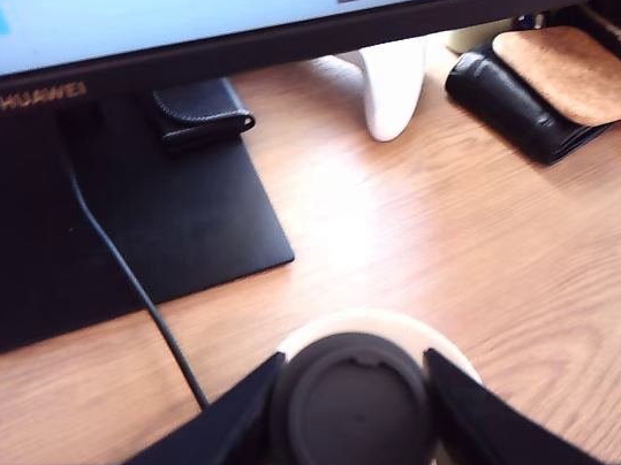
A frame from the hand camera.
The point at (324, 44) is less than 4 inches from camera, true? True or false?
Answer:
false
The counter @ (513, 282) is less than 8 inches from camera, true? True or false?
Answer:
false
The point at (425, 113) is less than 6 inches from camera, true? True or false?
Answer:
false
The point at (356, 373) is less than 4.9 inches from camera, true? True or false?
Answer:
true
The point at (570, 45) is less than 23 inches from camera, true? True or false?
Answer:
true
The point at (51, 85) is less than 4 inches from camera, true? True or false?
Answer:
false
